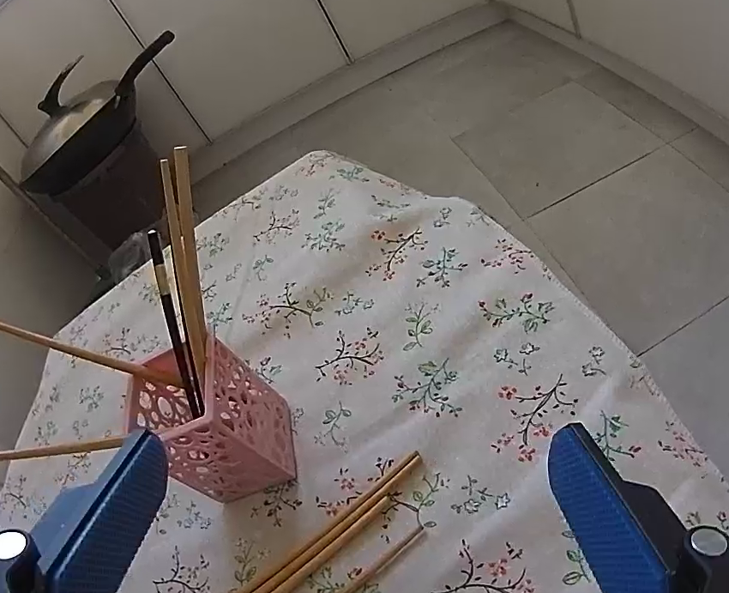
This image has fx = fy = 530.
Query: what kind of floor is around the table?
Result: it's a floor of large grey tiles.
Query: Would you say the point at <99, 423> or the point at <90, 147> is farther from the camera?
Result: point at <90, 147>
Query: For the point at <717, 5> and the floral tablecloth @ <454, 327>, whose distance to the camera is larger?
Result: point at <717, 5>
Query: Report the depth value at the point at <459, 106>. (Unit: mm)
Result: 1065
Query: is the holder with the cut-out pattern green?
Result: no, it's pink
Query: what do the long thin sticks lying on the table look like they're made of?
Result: they look like they're made of wood or bamboo.
